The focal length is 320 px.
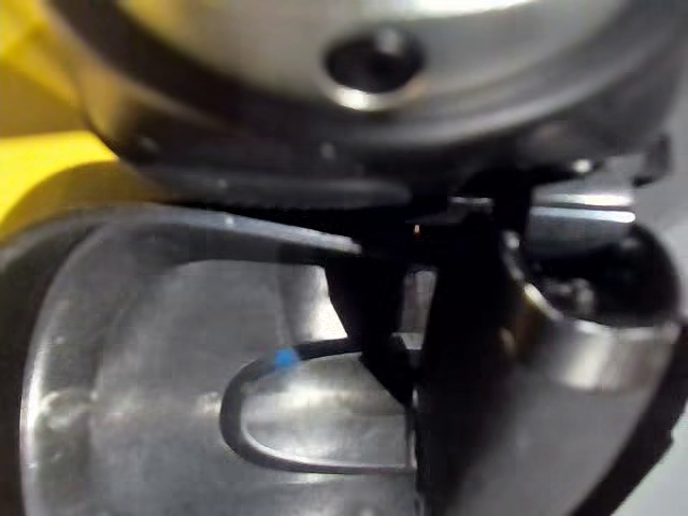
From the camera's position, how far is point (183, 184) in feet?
0.185

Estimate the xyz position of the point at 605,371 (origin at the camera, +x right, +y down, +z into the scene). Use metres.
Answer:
(0.028, 0.011, 0.037)

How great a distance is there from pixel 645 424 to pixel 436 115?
92mm

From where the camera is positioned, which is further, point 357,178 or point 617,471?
point 617,471

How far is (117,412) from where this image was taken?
7.2 cm

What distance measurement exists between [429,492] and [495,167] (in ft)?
0.236

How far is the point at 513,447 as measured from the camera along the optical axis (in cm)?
4.4

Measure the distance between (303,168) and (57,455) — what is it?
7.8 cm

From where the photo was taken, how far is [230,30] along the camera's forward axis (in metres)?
0.039

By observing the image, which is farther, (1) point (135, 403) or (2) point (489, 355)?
(1) point (135, 403)

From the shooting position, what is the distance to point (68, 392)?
0.067m

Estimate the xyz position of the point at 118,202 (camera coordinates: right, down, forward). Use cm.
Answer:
(-4.2, -1.2, 5.6)

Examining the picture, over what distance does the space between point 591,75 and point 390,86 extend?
2.08 inches

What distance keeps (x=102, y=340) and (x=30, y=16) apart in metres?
0.060

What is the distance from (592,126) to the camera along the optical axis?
3.10 inches

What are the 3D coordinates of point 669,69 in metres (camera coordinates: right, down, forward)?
(0.095, -0.063, 0.095)

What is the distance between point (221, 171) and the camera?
0.173 feet

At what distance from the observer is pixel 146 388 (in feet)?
0.245

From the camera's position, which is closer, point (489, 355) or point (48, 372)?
point (489, 355)

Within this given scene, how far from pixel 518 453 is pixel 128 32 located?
7.9 cm

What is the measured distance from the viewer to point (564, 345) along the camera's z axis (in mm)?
37
